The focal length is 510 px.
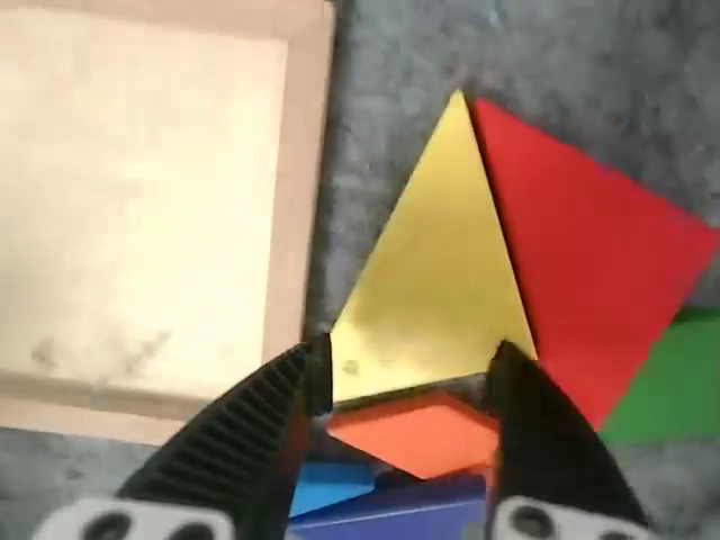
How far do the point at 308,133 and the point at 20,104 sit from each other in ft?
0.255

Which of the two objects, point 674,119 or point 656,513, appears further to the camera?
point 656,513

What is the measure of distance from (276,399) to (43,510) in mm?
129

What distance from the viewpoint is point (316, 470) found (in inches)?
5.92

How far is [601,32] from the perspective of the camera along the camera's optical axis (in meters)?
0.121

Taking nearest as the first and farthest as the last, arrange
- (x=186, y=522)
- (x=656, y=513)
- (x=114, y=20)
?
(x=186, y=522) → (x=114, y=20) → (x=656, y=513)

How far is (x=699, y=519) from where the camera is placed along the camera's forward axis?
6.16 inches

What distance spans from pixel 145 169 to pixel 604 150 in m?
0.118

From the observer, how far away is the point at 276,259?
0.134 metres

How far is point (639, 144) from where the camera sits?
127mm

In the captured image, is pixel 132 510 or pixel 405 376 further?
pixel 405 376

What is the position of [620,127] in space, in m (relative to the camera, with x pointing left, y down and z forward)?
(-0.066, -0.034, 0.127)

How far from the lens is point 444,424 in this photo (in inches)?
5.68

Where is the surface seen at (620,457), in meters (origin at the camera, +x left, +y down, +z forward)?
(-0.080, 0.058, 0.153)

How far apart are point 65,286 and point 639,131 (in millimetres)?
159

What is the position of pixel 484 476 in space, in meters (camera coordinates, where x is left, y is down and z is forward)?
(-0.037, 0.061, 0.146)

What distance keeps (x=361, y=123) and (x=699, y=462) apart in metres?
0.140

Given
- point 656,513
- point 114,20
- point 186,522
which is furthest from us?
point 656,513

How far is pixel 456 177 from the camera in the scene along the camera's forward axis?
0.126m

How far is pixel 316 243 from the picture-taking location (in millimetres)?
140

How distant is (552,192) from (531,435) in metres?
0.062

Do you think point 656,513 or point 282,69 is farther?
point 656,513

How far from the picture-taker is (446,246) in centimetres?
13.2
